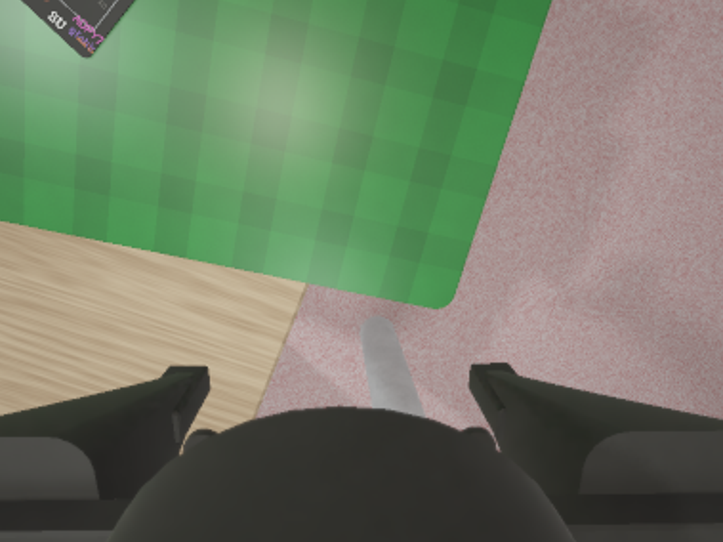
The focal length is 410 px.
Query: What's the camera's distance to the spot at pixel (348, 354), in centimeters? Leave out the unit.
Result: 106.8
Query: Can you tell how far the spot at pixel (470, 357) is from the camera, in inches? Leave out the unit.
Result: 43.3
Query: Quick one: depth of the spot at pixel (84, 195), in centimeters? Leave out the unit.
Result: 18.7
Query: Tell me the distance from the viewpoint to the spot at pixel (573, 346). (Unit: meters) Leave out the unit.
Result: 1.113
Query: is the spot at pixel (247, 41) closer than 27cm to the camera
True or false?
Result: true
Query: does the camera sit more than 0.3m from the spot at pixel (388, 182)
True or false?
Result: false
